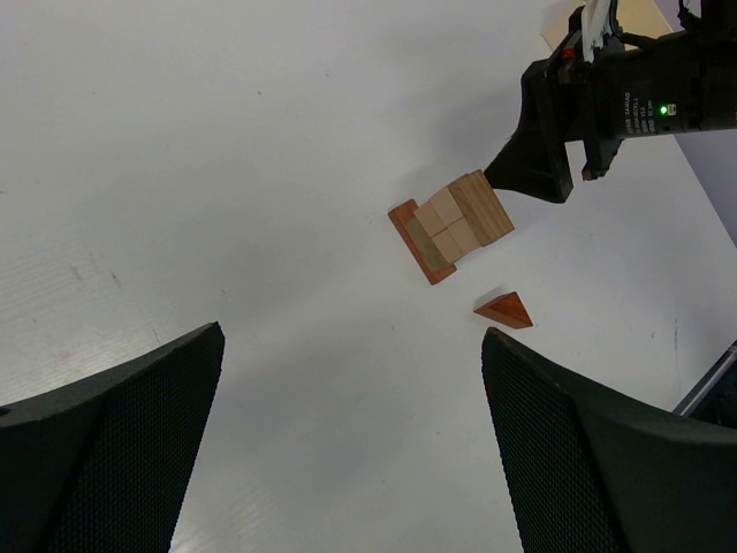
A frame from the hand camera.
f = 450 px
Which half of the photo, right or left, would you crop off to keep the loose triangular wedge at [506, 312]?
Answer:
left
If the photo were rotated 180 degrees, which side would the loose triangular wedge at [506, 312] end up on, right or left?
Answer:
left
